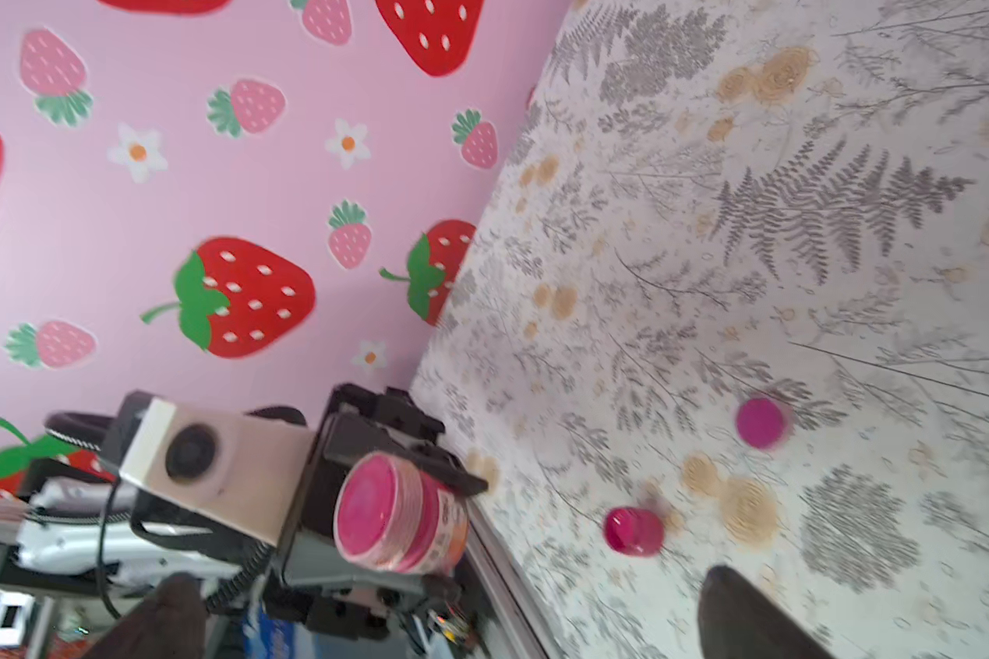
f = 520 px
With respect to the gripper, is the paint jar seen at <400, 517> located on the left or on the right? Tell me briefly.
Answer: Left!
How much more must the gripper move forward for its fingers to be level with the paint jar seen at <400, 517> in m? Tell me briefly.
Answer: Looks like 0.054 meters.
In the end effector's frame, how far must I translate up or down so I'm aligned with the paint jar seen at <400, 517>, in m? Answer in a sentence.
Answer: Shift 0.038 meters down.
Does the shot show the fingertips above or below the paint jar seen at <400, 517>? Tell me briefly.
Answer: In the shot, the fingertips are below the paint jar seen at <400, 517>.
